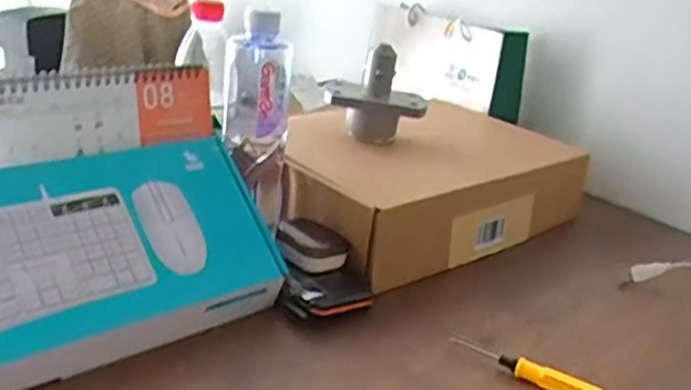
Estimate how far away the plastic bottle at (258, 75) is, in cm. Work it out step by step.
Endpoints: (264, 8), (254, 142)
Actual size ≈ 12.7 cm
Size in pixels = sqrt((264 - 254)^2 + (142 - 8)^2) = 134 px
Focal length ≈ 720 px
Distance from the camera = focal length * actual size / size in pixels = 720 * 12.7 / 134 = 68.2 cm
